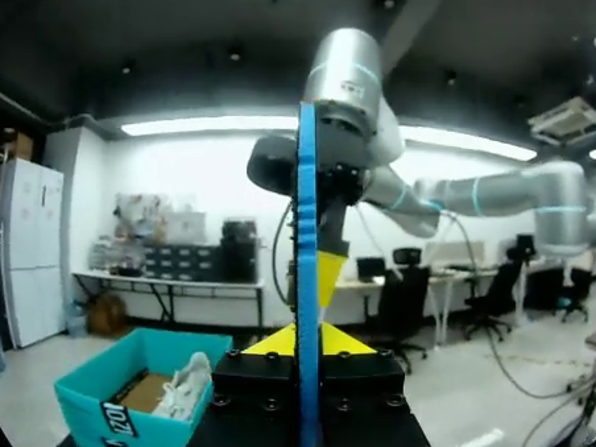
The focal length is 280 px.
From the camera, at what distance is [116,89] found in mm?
2819

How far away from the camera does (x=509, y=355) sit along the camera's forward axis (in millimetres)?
1920

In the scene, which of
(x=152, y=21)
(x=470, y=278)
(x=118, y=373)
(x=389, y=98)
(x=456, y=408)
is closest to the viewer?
(x=118, y=373)

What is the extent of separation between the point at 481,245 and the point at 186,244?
3.810 m

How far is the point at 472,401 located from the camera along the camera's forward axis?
140.0cm

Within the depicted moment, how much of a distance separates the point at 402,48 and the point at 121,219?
3762mm

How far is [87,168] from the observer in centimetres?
277.5

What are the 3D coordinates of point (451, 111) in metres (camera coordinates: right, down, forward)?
(2.044, -1.509, 3.108)

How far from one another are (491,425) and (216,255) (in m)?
2.781

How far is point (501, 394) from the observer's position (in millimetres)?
1357

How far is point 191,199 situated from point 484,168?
161.06 inches

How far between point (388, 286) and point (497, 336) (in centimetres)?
170.4

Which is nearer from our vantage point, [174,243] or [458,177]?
[174,243]

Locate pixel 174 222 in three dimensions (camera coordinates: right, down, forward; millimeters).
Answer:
(-1340, -11, 2821)

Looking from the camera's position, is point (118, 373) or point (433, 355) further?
point (433, 355)

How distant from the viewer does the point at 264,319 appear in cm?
308.7

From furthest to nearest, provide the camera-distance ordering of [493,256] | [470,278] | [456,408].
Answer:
[493,256]
[470,278]
[456,408]

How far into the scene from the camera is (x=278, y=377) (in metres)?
0.075

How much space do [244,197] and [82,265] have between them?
2298 mm

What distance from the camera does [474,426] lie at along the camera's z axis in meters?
1.119

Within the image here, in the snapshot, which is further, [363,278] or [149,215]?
[149,215]

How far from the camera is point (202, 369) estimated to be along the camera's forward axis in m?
0.595

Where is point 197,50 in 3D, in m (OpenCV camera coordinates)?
(-1.180, -1.962, 2.592)
